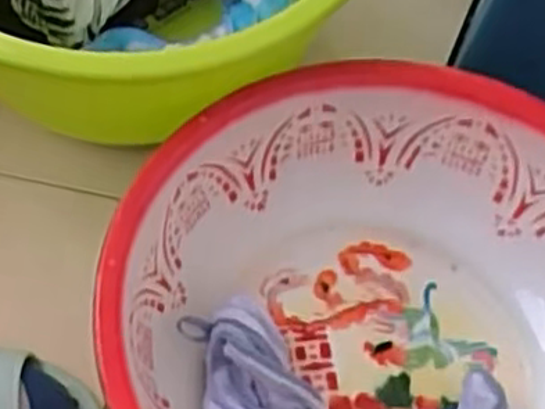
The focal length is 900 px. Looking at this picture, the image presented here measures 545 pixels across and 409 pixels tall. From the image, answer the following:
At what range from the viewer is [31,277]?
0.695 metres

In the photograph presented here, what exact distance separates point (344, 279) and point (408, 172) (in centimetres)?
9.9

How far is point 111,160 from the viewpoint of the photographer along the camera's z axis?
751 mm

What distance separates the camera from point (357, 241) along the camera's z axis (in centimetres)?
74.2

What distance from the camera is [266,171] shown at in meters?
0.698

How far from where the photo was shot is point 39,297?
0.681 meters

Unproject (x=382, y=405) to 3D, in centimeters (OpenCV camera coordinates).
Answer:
(7.6, 14.4, 66.7)

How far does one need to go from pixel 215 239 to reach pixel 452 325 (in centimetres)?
19.5

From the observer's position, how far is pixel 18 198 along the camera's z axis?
0.735m

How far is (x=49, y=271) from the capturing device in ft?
2.288

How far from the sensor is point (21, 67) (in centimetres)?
58.3

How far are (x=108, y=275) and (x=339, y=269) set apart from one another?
0.701 feet

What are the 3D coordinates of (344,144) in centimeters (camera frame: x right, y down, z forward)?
(5.4, -4.6, 71.3)

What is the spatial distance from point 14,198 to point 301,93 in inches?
10.12

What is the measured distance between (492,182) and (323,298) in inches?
6.08

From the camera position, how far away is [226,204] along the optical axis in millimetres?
691

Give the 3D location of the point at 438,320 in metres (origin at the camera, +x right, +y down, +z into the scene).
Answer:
(0.125, 0.090, 0.724)

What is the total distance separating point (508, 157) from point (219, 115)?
0.218m
